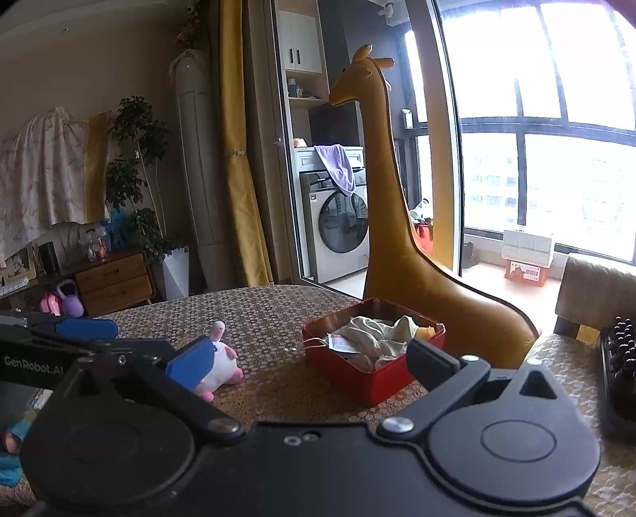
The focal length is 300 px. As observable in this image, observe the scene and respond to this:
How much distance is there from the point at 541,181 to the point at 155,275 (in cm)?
283.8

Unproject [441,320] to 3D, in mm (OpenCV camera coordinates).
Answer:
(346, 131, 737)

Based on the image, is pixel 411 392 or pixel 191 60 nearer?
pixel 411 392

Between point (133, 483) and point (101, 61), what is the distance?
248.8cm

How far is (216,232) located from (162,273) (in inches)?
17.41

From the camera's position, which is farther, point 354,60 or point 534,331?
point 354,60

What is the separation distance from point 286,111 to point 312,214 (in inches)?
27.15

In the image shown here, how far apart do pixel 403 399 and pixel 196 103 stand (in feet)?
6.27

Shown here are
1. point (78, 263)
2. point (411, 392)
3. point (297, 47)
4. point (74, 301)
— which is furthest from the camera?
point (297, 47)

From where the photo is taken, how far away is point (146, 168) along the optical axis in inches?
65.61

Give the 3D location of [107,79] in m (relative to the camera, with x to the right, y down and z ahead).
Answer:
(-1.442, -1.360, 1.374)

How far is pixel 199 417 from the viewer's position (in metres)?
0.06

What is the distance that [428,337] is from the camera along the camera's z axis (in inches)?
15.48

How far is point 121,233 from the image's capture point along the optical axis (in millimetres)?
1747

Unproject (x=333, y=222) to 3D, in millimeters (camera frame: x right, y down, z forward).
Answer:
(149, -340, 2035)

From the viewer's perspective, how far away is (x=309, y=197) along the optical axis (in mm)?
1874

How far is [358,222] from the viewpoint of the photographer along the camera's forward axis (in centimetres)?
216.7

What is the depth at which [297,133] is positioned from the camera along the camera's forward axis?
2.38 m

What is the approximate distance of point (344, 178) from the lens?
196.8 centimetres

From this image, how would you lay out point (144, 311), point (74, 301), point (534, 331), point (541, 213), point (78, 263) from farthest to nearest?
point (541, 213) > point (78, 263) > point (74, 301) > point (144, 311) > point (534, 331)

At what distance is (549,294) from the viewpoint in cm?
149.6

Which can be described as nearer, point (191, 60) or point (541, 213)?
point (191, 60)

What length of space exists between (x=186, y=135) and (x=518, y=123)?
2.38m
